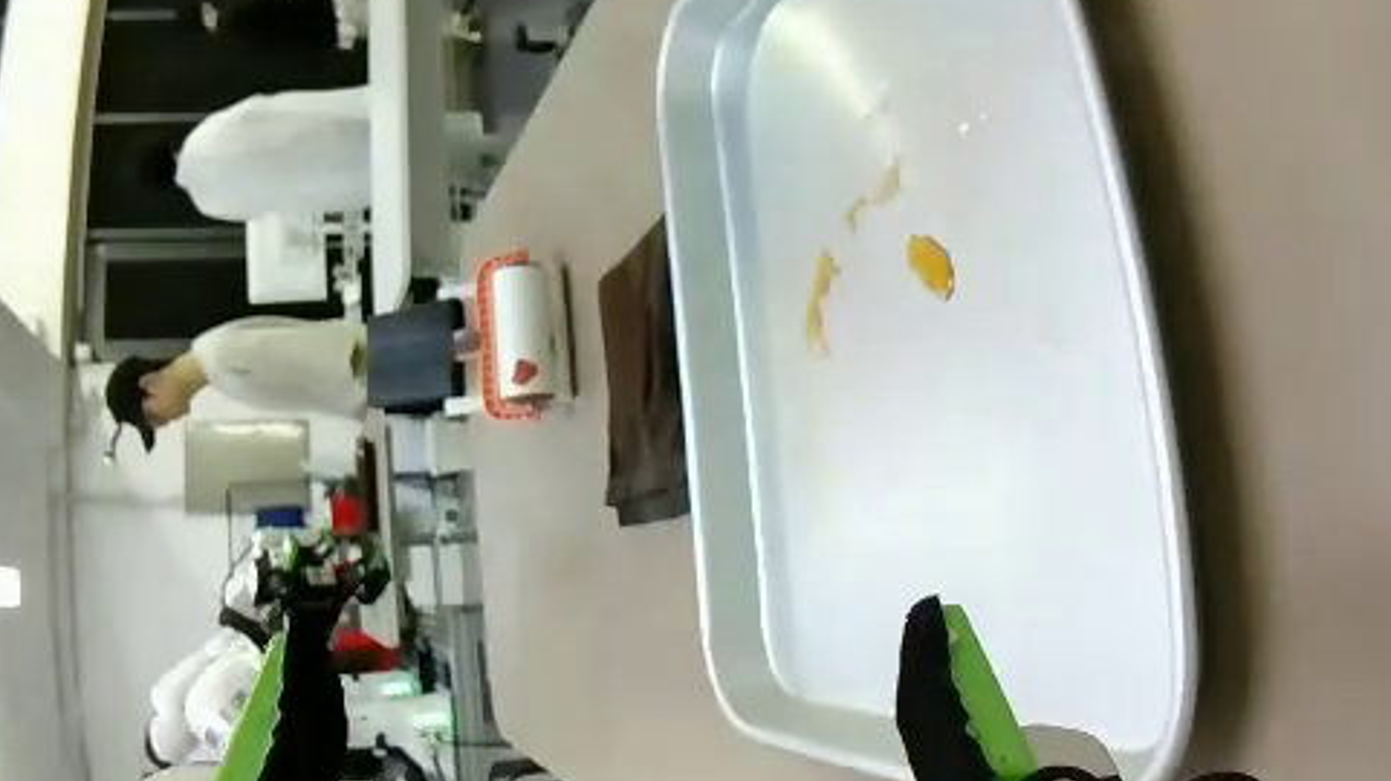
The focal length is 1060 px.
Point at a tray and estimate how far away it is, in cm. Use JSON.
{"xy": [880, 85], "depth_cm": 38.7}
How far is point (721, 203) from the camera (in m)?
0.526
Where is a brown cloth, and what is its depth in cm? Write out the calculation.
Pixel: (649, 484)
Edges: (636, 245), (649, 522)
Size in the image = sqrt((649 - 636)^2 + (522 - 245)^2) = 277 px
Physical size: about 17.1 cm
Depth = focal length * physical size / size in the image = 1060 * 17.1 / 277 = 65.4 cm
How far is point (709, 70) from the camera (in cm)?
53.2
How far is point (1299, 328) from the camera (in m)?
0.203
